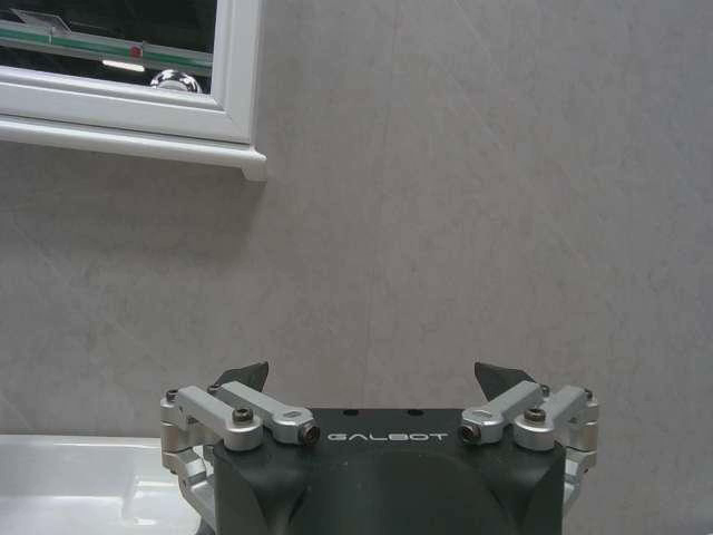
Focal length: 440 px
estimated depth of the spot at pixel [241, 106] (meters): 0.483
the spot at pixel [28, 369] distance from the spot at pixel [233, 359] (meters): 0.261
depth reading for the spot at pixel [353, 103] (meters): 0.615
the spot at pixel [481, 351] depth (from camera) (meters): 0.665
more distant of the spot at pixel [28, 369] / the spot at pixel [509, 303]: spot at pixel [509, 303]
